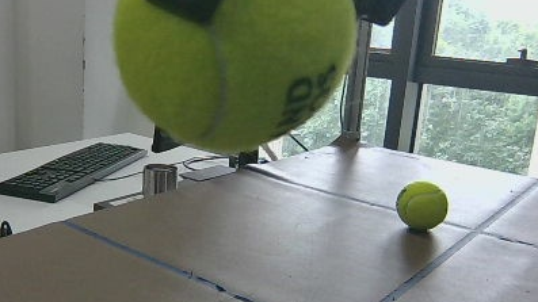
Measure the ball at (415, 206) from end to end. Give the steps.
Physical size ≈ 6.5 cm
Endpoints: (396, 206), (447, 206)
Apparent size = 447 - 396 = 51 px
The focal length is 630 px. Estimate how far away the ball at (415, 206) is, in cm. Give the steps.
Depth = focal length * physical size / apparent size = 630 * 6.5 / 51 = 80.3 cm
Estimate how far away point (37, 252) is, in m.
0.714
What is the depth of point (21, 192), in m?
1.226
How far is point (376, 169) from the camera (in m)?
1.179
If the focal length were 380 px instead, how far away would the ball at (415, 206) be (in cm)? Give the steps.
Depth = focal length * physical size / apparent size = 380 * 6.5 / 51 = 48.4 cm
